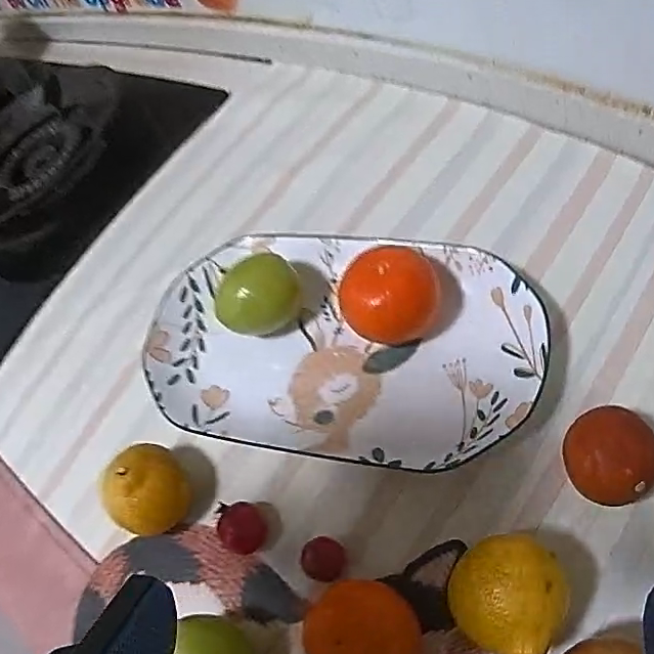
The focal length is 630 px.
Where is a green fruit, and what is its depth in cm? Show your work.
Pixel: (260, 293)
Endpoints: (257, 253), (257, 335)
Size in pixels = 335 - 253 = 82 px
Physical size ≈ 5.5 cm
Distance = focal length × physical size / size in pixels = 630 × 5.5 / 82 = 42.3 cm
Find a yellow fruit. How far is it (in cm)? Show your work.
Pixel: (511, 598)
Endpoints: (477, 644), (543, 545)
Size in pixels = √((543 - 477)² + (644 - 545)²) = 119 px
Physical size ≈ 5.9 cm
Distance = focal length × physical size / size in pixels = 630 × 5.9 / 119 = 31.2 cm
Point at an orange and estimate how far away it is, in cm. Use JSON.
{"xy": [362, 635], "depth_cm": 31.0}
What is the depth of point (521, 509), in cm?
36.7
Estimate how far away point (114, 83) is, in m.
0.552
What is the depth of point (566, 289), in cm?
42.1
